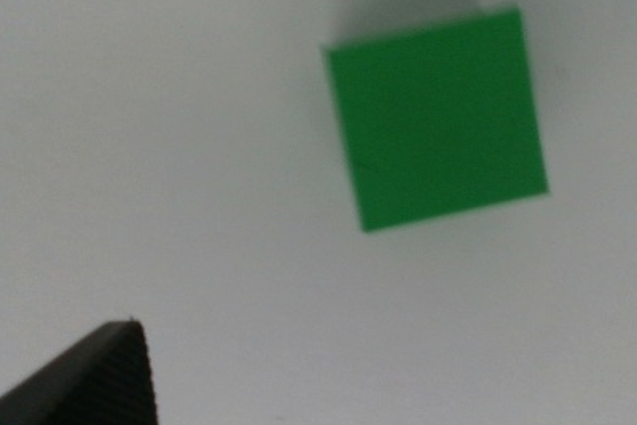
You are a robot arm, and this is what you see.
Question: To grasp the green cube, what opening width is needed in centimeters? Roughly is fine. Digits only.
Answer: 5

